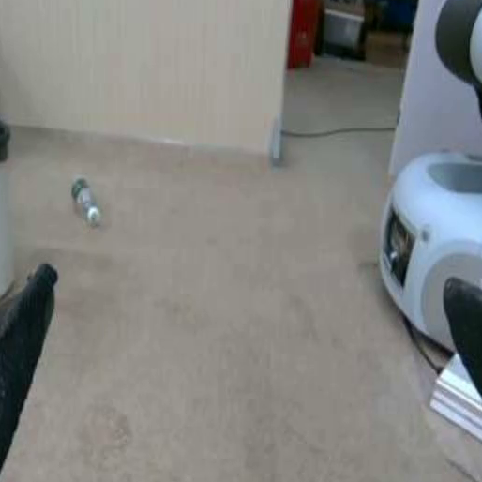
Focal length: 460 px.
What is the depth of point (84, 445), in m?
0.720
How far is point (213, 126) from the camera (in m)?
1.893
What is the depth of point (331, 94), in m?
2.969
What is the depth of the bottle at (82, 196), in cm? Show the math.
True size ≈ 14.8 cm
Edge pixels: (75, 179), (95, 226)
Apparent size = √((95 - 75)² + (226 - 179)²) = 51 px
Depth = focal length × true size / apparent size = 460 × 14.8 / 51 = 133.5 cm
